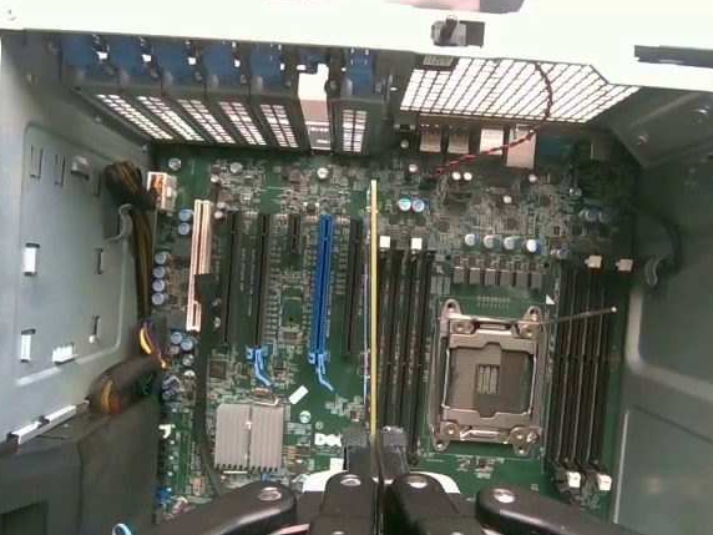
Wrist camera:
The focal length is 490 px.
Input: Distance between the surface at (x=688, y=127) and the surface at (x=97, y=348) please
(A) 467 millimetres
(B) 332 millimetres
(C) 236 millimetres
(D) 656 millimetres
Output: B
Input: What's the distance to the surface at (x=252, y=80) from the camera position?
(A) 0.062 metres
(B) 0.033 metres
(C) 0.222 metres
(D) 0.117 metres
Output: C
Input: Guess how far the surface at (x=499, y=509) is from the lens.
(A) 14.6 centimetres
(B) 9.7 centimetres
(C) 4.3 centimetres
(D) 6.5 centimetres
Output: B
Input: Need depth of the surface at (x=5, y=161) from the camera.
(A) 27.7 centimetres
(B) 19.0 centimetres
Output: B
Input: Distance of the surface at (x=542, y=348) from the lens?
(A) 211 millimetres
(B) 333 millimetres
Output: B
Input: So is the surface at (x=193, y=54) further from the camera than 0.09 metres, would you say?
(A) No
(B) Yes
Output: B
